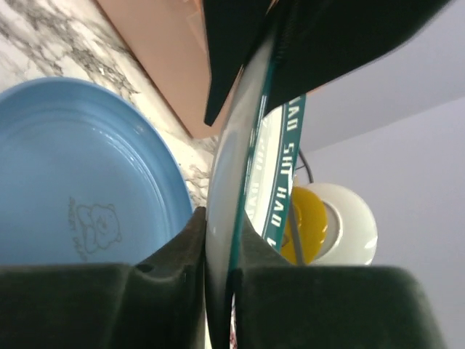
Query: remaining gripper advance to the blue plate seen at <94, 192>?
Result: The forward distance from the fingertips along the gripper's axis to the blue plate seen at <94, 192> is 4.6cm.
Query: If we only count the gripper's forward direction, how far is the yellow plate seen at <310, 212> from the fingertips?
Result: Along the tool axis, the yellow plate seen at <310, 212> sits beyond the tool tip by 14.1cm.
Query: What lateral correction lines the TCP up with the yellow plate seen at <310, 212>?
Result: The lateral shift required before the jaws line up with the yellow plate seen at <310, 212> is 11.6cm to the right.
Query: With a tolerance of 5cm, is the gripper pointed at the blue plate seen at <94, 192>? (yes/no)
Result: No
